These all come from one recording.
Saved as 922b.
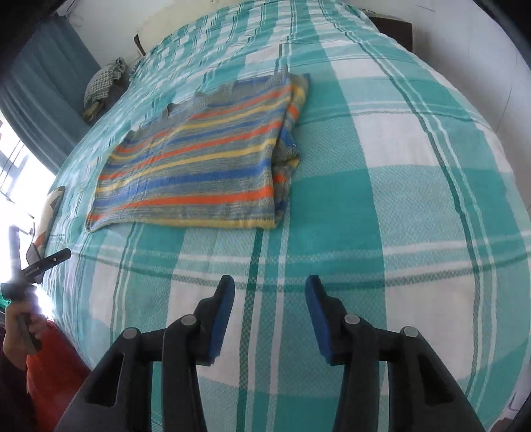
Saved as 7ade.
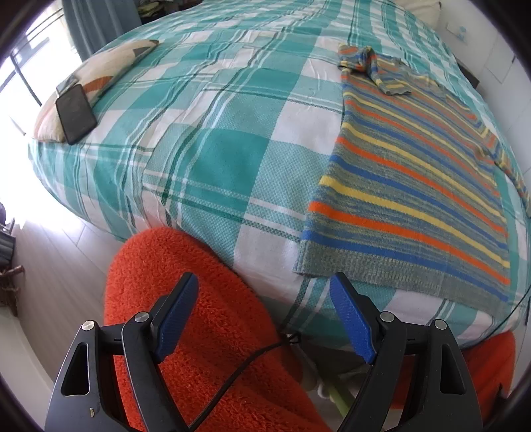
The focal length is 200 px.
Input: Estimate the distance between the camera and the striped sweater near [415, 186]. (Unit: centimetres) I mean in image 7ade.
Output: The striped sweater near [415, 186] sits about 18.6cm away.
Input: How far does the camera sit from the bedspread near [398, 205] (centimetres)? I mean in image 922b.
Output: Its depth is about 12.7cm.
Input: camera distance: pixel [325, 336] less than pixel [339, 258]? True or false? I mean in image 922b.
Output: true
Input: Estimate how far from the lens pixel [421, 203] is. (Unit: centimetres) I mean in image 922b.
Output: Pixel [421, 203] sits about 12.0cm away.
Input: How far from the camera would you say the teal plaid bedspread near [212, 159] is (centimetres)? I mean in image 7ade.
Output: Maybe 21.0cm.
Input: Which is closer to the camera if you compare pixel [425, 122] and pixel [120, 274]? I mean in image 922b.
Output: Pixel [425, 122].
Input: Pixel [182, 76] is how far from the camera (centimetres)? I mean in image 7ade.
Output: It's about 28.0cm away.
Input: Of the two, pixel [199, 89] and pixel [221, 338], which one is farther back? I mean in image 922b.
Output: Pixel [199, 89] is more distant.
